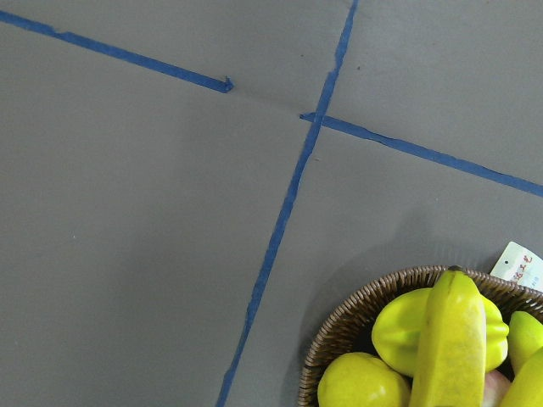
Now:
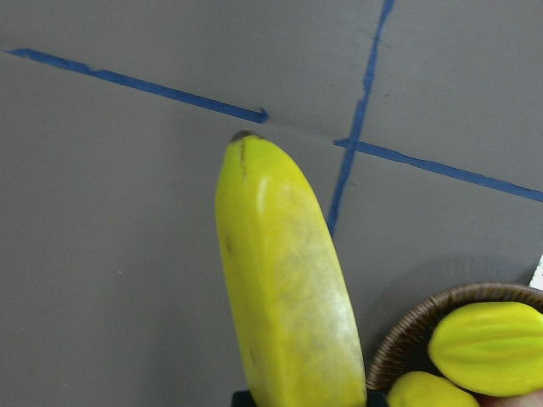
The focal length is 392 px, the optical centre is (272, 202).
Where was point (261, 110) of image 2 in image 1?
[227, 79]
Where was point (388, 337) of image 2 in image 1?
[332, 316]
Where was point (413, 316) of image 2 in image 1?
[359, 297]
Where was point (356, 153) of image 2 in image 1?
[322, 127]
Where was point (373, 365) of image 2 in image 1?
[314, 342]
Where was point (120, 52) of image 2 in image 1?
[85, 13]
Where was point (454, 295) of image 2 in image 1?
[403, 277]
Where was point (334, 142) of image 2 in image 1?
[300, 115]
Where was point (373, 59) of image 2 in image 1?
[346, 29]
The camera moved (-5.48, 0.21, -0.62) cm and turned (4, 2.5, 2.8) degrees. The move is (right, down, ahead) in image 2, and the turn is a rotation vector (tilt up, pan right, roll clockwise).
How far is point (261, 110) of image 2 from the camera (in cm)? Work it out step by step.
In image 1: (227, 79)
Lens distortion: small
With the camera's turn undone = (227, 79) rotated by (-4, -2.5, -2.8) degrees = (205, 111)
Disparity in x = 205 - 261 = -56 px
Pixels from centre = 205 - 272 = -67 px
Depth = (focal length * move right - pixels from centre * move ahead) / disparity = (392 * (-5.48) - (-67) * (-0.62)) / (-56) = (-2148.16 - 41.54) / (-56) = -2189.7 / (-56) = 39.1 cm
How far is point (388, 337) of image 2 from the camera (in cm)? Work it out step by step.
In image 1: (332, 316)
Lens distortion: small
With the camera's turn undone = (332, 316) rotated by (-4, -2.5, -2.8) degrees = (322, 343)
Disparity in x = 322 - 388 = -66 px
Pixels from centre = 322 - 272 = 50 px
Depth = (focal length * move right - pixels from centre * move ahead) / disparity = (392 * (-5.48) - 50 * (-0.62)) / (-66) = (-2148.16 - (-31)) / (-66) = -2117.16 / (-66) = 32.1 cm
